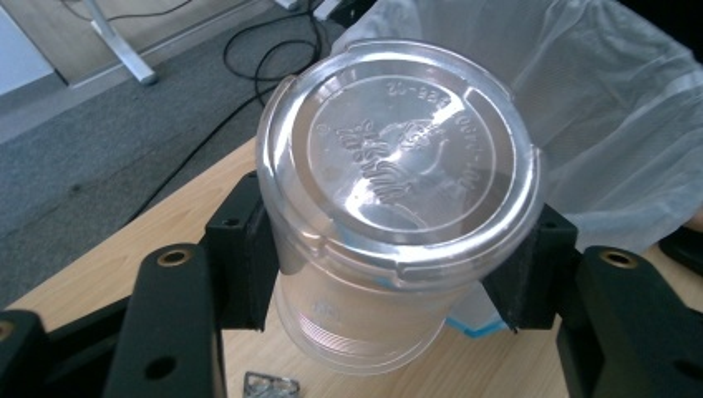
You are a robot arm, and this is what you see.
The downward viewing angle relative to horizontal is 60 deg.
